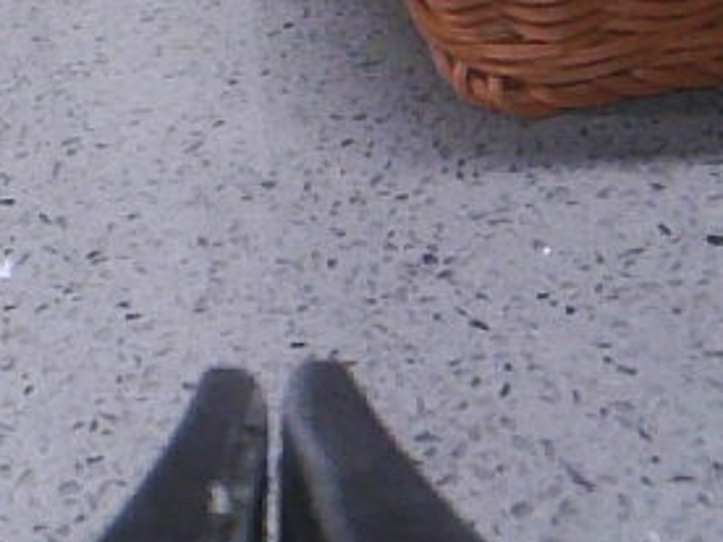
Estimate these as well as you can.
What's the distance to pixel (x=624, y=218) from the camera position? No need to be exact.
21cm
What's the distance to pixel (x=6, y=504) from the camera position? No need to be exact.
17cm
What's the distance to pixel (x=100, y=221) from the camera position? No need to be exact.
22cm
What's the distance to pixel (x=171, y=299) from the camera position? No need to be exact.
20cm
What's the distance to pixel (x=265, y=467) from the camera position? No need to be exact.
9cm
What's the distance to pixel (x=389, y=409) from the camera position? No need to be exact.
18cm
